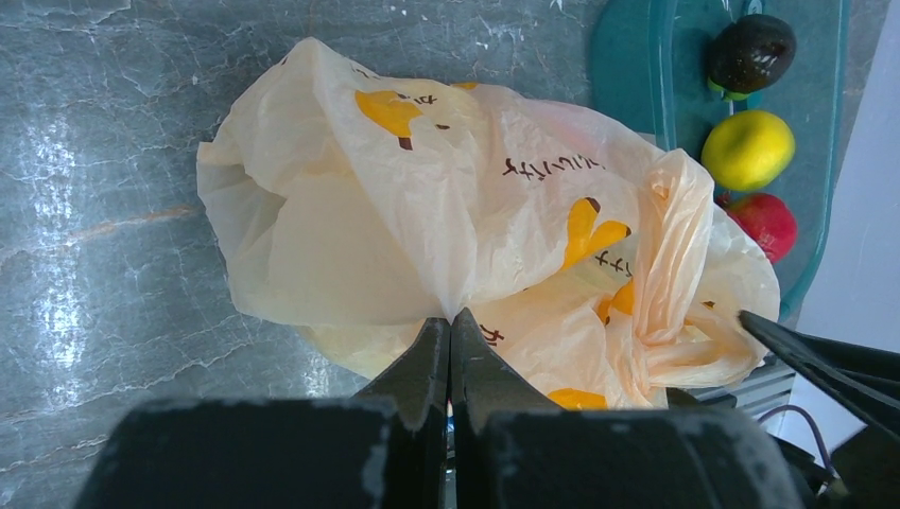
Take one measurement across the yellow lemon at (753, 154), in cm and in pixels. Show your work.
Actual size ≈ 6.9 cm
Endpoints: (721, 122), (775, 176)
Size in the image = sqrt((775 - 721)^2 + (176 - 122)^2) = 76 px
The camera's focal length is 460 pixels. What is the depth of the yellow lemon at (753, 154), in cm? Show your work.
Distance = focal length * actual size / size in the image = 460 * 6.9 / 76 = 41.8 cm
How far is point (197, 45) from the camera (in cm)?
21.9
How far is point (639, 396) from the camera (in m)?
0.19
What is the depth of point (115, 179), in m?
0.21
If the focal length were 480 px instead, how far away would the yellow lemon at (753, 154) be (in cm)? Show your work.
Distance = focal length * actual size / size in the image = 480 * 6.9 / 76 = 43.6 cm
